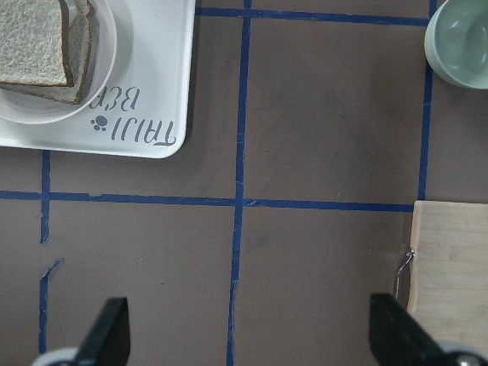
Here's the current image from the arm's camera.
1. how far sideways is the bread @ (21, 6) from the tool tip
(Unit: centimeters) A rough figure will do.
23 left
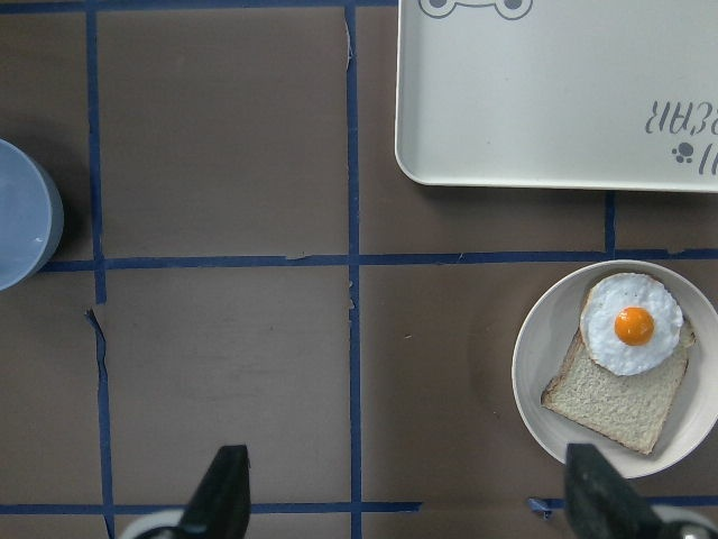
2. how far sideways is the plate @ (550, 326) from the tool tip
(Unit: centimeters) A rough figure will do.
16 right
